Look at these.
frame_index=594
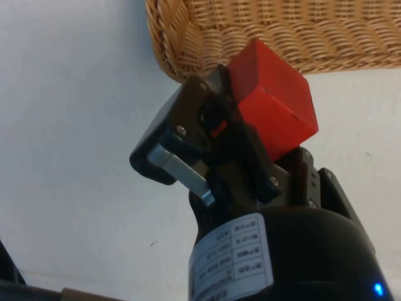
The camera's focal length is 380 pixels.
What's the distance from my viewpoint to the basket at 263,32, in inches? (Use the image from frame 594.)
I'd estimate 14.3 inches.
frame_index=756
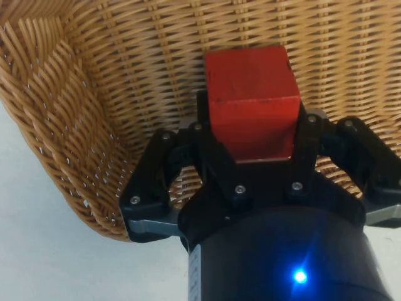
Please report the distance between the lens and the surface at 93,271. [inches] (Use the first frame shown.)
About 25.1 inches from the camera.
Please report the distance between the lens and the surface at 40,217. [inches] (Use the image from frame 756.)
13.9 inches from the camera.
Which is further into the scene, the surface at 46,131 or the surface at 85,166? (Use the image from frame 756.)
Probably the surface at 85,166.
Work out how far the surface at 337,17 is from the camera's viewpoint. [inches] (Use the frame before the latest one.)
Somewhere near 14.6 inches.
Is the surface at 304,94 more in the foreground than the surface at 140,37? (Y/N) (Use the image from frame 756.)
N
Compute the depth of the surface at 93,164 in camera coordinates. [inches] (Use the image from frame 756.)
About 10.1 inches.
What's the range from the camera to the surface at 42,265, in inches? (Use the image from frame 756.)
The camera is 15.9 inches from the surface at 42,265.
